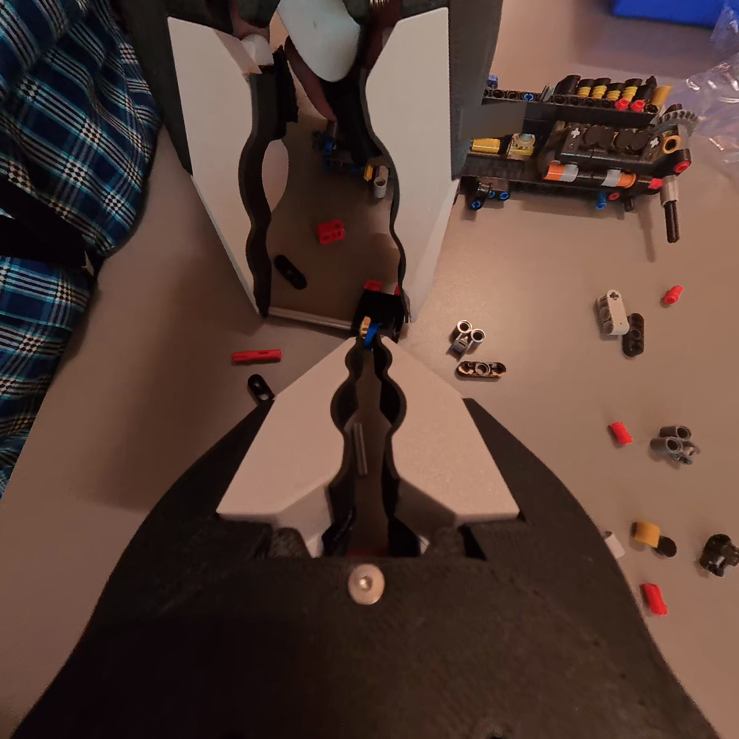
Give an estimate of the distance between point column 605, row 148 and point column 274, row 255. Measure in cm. About 18.4 centimetres.
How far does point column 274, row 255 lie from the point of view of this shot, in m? Roughly 0.175 metres from the viewpoint.
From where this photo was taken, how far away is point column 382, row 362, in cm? It's about 12.4 centimetres away.
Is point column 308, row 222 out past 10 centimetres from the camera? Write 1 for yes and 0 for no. 1
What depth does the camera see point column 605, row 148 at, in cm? The camera is 16.2 centimetres from point column 605, row 148.
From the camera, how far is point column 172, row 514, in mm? Estimated at 63 millimetres.
